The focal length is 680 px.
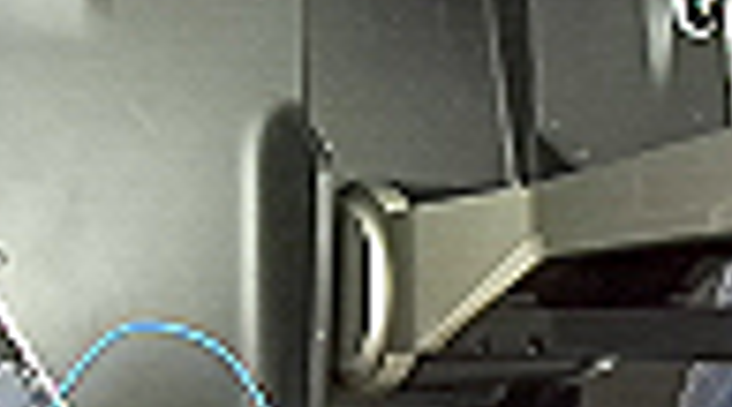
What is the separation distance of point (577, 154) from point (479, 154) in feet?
0.25

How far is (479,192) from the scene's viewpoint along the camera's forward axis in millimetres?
526

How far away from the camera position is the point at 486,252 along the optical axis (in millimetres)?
301

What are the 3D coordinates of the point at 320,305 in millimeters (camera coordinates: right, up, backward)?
(-26, -59, -387)

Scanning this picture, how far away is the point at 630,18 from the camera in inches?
23.32

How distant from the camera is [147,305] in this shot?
37.5 cm

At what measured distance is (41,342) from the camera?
34.8 centimetres

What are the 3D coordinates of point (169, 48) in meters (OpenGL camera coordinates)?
(-0.120, 0.094, -0.414)

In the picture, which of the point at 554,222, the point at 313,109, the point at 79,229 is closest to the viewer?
the point at 554,222

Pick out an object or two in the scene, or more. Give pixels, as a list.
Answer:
- thin blue cable (154, 327)

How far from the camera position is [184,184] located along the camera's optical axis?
0.40 meters

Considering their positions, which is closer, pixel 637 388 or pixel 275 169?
pixel 275 169

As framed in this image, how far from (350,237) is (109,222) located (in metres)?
0.14

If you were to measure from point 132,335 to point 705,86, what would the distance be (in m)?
0.52

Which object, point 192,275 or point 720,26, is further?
point 720,26

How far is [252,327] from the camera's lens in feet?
1.30

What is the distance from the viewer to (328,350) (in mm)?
387

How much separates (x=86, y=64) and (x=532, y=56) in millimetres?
327
